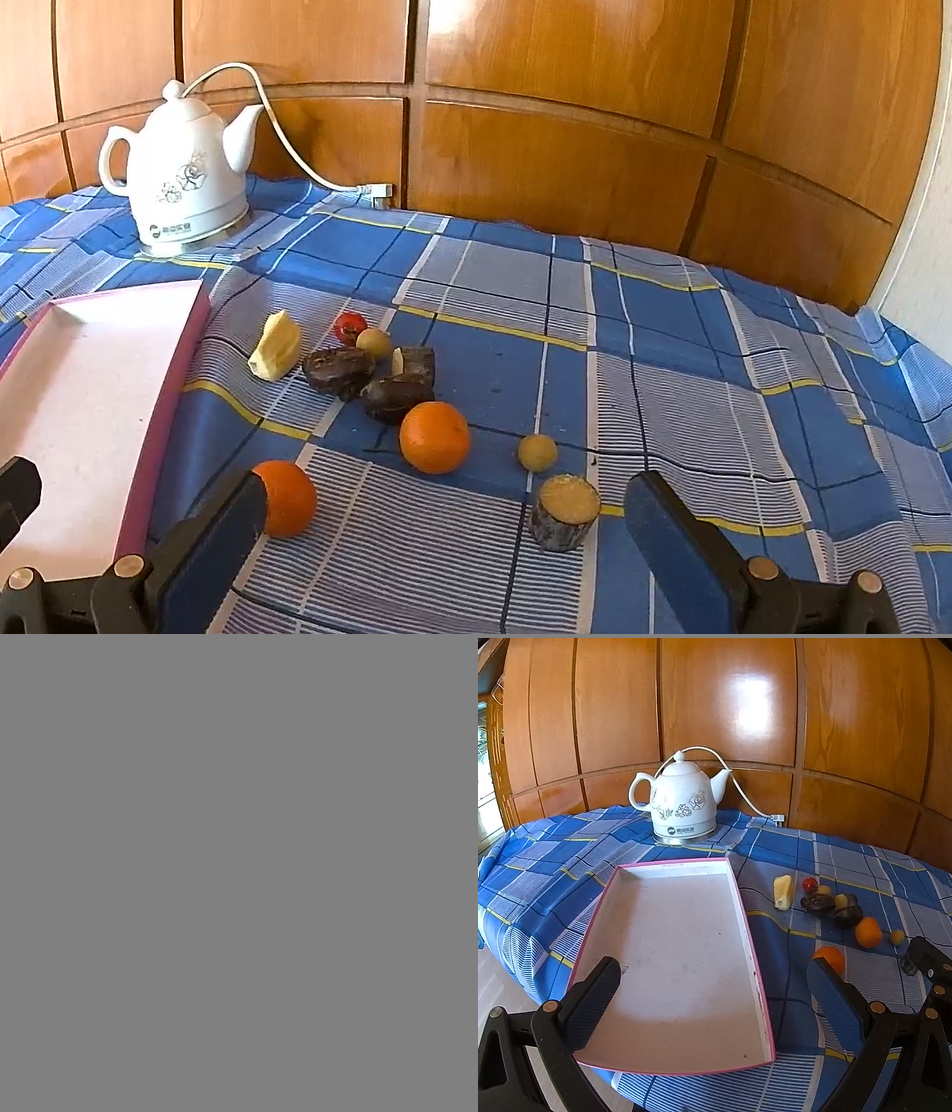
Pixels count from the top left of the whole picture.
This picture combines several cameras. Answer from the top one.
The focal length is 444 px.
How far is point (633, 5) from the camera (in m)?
0.359
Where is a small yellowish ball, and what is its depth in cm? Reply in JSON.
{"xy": [538, 453], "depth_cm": 25.1}
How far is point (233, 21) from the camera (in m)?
0.444
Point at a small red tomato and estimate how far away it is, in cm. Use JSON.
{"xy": [350, 327], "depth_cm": 32.4}
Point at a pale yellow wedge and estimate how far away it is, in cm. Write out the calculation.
Position in the image: (276, 345)
Endpoints: (264, 380), (292, 318)
Apparent size = √((292 - 264)² + (380 - 318)²) = 68 px
Real size ≈ 4.7 cm
Distance = focal length × real size / apparent size = 444 × 4.7 / 68 = 30.7 cm
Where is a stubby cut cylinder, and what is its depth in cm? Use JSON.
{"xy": [564, 513], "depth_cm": 20.6}
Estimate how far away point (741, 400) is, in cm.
31.7
